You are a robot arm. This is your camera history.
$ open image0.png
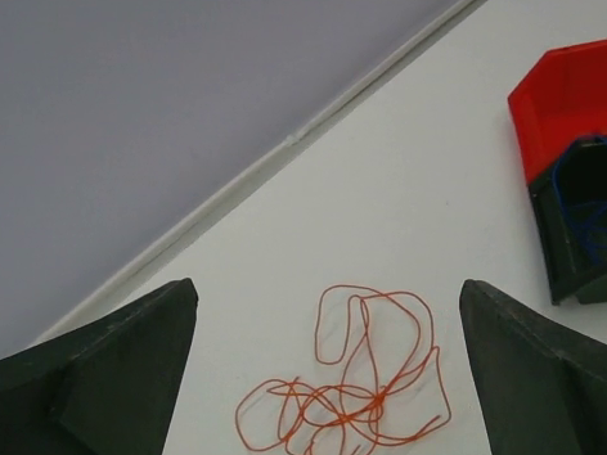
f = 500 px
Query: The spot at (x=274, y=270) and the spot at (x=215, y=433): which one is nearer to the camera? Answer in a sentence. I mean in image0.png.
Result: It looks like the spot at (x=215, y=433) is nearer.
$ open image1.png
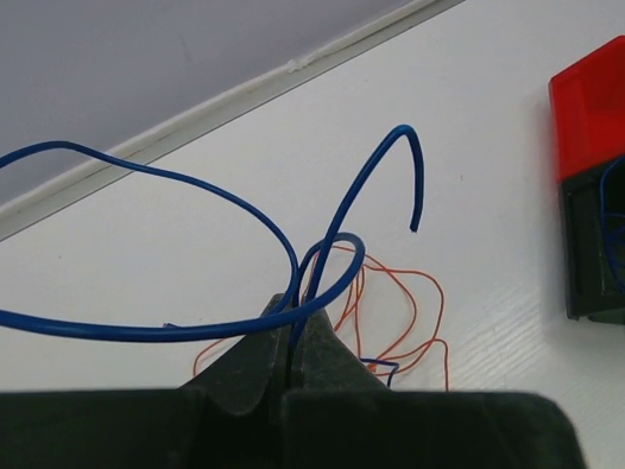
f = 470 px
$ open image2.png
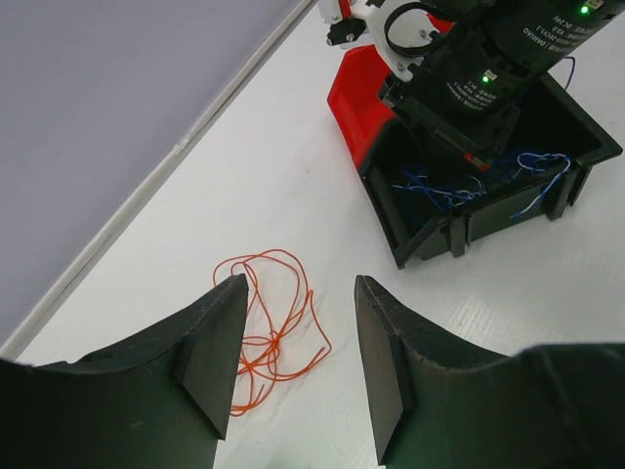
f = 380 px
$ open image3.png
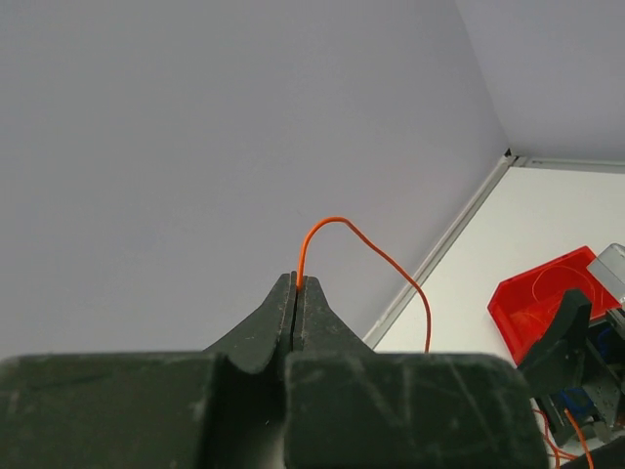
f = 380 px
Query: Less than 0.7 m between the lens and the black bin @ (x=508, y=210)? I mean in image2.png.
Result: Yes.
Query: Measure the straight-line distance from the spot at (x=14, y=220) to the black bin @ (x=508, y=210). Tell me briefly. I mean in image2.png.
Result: Straight line: 0.536 m.
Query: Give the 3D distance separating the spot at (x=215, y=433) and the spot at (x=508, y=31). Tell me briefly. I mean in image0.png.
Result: ~0.570 m
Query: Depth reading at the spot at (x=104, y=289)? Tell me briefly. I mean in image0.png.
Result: Around 0.600 m.
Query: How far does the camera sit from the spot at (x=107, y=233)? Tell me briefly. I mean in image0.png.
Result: Depth: 0.577 m.
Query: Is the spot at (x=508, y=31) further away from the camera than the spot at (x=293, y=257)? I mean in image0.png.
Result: Yes.
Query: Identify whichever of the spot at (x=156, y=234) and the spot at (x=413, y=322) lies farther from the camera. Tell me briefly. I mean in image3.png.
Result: the spot at (x=413, y=322)
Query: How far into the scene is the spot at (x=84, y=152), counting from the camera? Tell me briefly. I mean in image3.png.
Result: About 0.483 m.
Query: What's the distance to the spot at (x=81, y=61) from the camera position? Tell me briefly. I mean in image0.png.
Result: About 0.466 m.
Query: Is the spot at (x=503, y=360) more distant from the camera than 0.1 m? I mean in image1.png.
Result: Yes.
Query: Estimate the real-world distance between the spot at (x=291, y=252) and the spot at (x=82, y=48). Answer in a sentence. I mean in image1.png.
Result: That's roughly 0.247 m.
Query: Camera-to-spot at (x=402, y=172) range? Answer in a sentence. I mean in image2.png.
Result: It's 0.385 m away.
